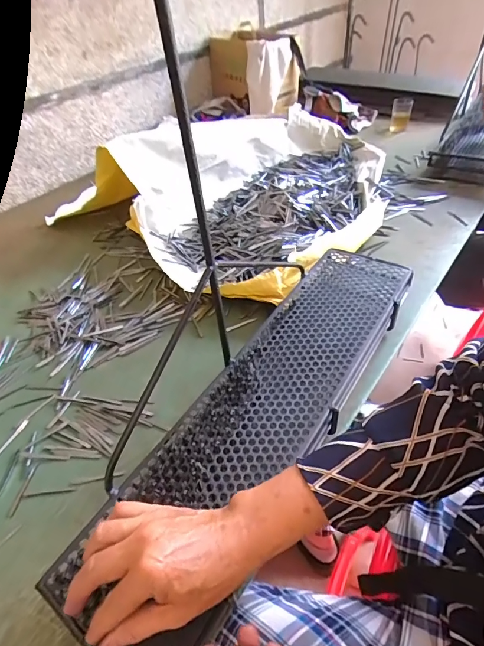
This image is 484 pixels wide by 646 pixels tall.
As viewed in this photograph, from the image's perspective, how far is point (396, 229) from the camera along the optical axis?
0.82 m

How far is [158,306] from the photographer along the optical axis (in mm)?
694

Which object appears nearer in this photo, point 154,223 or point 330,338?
point 330,338

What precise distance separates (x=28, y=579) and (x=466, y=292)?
1120 millimetres

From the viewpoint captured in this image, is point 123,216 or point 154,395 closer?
point 154,395

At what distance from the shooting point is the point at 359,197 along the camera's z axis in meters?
0.87

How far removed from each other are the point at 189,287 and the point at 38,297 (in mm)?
325

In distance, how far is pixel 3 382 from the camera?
603mm

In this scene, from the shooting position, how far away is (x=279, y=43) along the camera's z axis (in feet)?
4.19

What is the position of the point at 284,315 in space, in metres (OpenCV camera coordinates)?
(0.063, -0.011, 0.552)

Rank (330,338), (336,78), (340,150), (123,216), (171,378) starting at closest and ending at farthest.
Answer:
(330,338) < (171,378) < (123,216) < (340,150) < (336,78)

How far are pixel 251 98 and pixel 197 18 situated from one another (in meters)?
0.36

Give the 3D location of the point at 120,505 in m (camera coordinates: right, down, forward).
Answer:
(-0.101, 0.150, 0.307)

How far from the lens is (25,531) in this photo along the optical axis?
0.43 m

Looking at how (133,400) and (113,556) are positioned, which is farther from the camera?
(133,400)

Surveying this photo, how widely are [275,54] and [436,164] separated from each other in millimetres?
726

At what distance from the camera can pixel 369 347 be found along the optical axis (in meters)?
0.50

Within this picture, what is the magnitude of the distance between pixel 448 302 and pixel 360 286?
0.68 m

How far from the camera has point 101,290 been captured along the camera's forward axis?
75.3 centimetres

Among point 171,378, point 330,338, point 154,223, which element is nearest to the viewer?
point 330,338

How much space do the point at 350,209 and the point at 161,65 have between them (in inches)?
37.90

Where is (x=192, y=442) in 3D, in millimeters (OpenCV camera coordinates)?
(-55, 132, 410)

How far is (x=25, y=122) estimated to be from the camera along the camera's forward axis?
1.04 meters
